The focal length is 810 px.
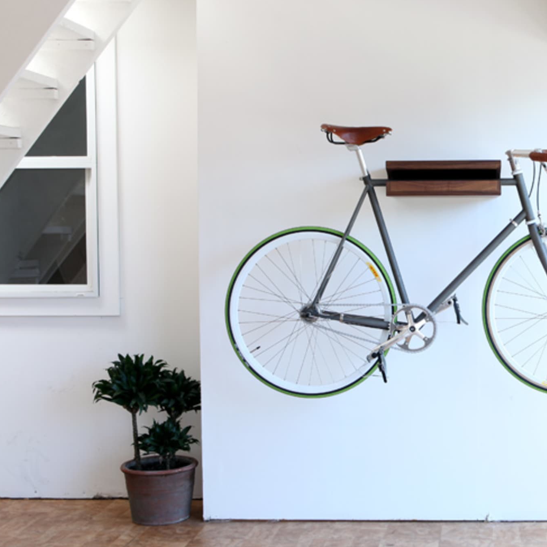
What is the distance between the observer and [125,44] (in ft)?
12.9

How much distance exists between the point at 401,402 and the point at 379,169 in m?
1.01

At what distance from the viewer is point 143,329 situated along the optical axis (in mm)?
3984

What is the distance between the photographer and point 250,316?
359 centimetres

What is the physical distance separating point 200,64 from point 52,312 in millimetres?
1410

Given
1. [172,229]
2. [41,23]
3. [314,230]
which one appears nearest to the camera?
[41,23]

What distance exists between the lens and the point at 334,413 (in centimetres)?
355

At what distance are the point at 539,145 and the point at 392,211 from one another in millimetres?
678

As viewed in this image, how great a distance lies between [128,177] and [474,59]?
1.70m

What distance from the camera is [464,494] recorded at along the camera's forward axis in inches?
138

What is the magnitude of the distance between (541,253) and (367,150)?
90cm

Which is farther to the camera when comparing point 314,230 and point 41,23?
point 314,230

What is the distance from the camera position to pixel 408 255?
351cm

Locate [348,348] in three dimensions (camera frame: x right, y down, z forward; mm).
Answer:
(326, 326, 3541)

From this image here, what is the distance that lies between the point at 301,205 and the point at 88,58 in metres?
1.07

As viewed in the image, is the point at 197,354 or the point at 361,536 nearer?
the point at 361,536

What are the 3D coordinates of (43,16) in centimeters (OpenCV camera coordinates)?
(-72, -80, 253)

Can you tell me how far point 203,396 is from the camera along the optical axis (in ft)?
11.7

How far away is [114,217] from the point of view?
13.0 feet

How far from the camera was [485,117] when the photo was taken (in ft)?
11.4

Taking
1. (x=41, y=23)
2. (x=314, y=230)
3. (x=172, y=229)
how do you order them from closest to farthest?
(x=41, y=23) < (x=314, y=230) < (x=172, y=229)

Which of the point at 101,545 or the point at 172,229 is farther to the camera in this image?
the point at 172,229

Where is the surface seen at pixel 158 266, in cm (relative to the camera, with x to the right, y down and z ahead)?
(-57, -3, 398)
